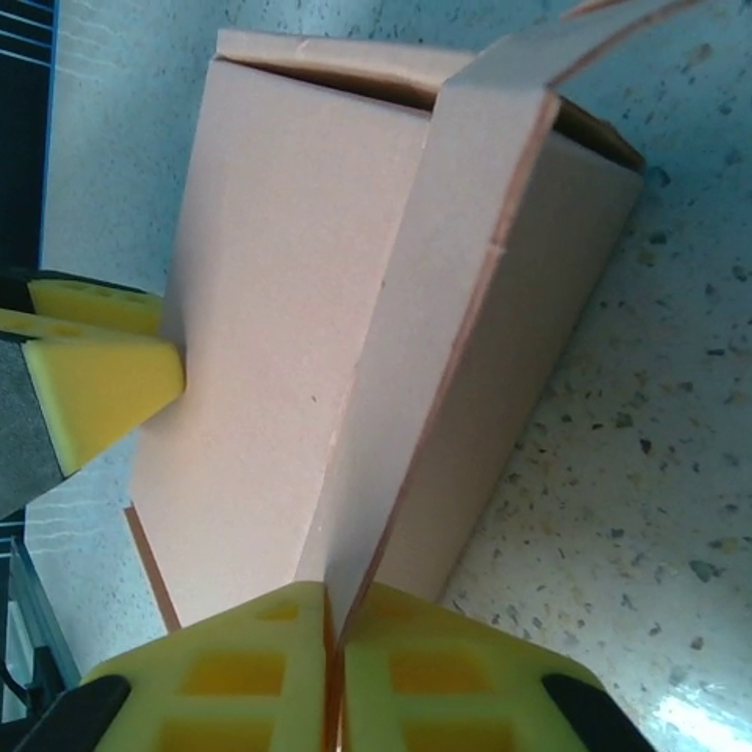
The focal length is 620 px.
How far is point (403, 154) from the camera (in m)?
0.09
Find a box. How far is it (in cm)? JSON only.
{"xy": [357, 179], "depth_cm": 10.1}
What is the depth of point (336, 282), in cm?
10.7
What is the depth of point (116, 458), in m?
0.36
